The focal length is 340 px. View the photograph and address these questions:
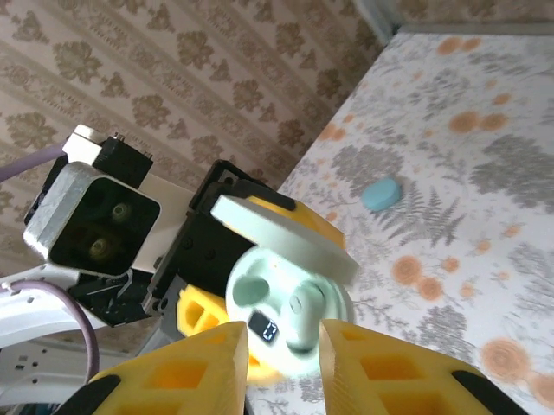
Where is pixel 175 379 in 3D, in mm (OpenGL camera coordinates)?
(-22, -37, -71)

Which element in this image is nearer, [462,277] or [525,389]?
[525,389]

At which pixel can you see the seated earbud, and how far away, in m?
[295,303], 0.119 m

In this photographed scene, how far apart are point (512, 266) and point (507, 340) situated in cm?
8.0

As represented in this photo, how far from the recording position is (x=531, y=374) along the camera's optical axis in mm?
324

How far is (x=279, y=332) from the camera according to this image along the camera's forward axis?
0.124m

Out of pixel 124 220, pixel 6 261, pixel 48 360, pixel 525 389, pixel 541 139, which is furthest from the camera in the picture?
pixel 6 261

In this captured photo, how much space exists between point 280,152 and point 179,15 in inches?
13.43

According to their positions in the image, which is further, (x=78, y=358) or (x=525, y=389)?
(x=78, y=358)

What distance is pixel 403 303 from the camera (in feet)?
1.446

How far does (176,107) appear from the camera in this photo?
0.652 metres

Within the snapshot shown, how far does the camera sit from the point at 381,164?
57.4 centimetres

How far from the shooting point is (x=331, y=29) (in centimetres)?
71.7

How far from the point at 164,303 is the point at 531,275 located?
0.378 metres

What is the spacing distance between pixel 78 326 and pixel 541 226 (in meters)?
0.487

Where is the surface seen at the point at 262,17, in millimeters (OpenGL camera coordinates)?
(-33, 367, -649)

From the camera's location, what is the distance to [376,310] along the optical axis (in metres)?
0.461

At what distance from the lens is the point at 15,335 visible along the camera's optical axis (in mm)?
302
